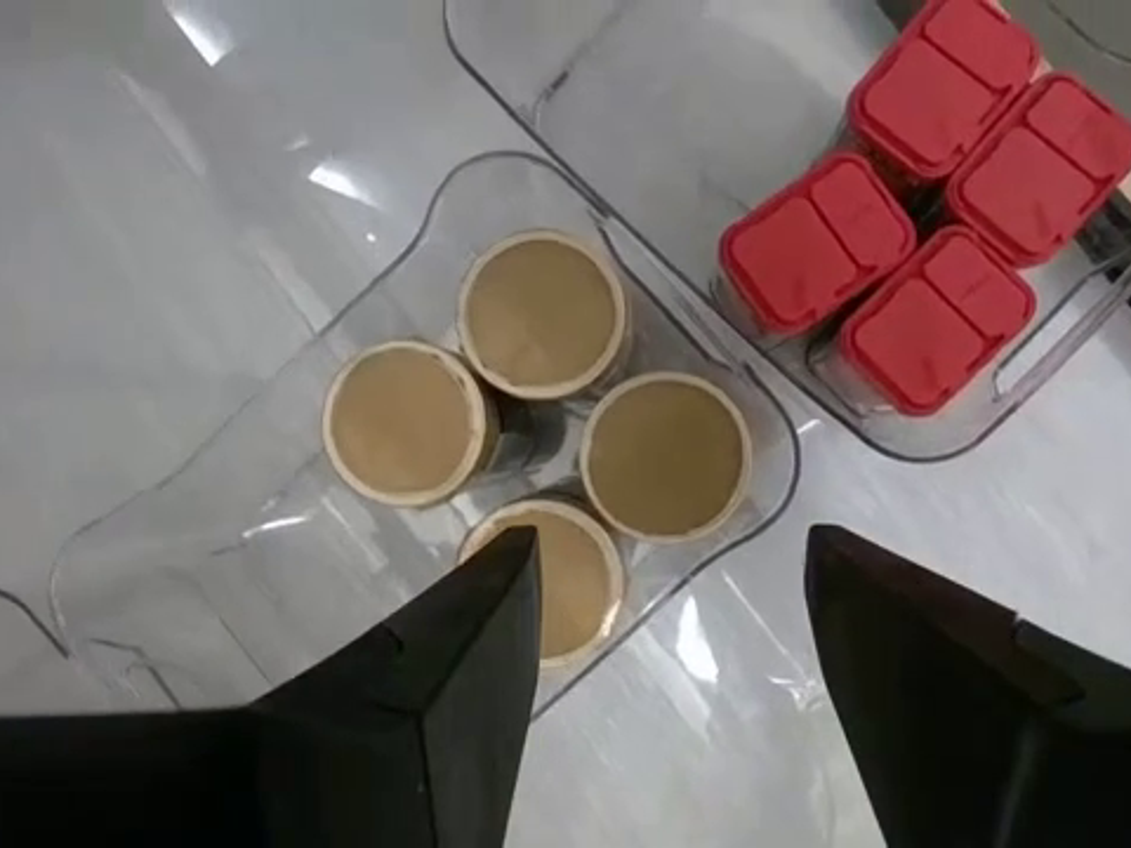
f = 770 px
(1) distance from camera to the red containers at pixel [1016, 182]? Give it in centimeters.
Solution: 27.9 centimeters.
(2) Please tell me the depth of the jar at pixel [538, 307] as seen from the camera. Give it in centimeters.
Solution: 26.3 centimeters.
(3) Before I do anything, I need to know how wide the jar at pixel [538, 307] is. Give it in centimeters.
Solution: 5.9 centimeters.
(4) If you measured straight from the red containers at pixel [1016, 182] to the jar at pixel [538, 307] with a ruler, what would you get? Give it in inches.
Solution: 7.2 inches.
